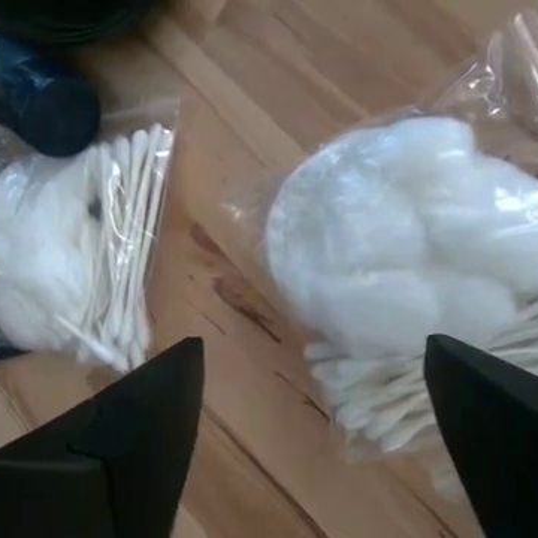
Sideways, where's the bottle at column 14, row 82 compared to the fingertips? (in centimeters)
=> left by 9.9 centimetres
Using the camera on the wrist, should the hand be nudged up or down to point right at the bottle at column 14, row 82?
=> up
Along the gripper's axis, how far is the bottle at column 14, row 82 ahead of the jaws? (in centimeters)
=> 7.6 centimetres
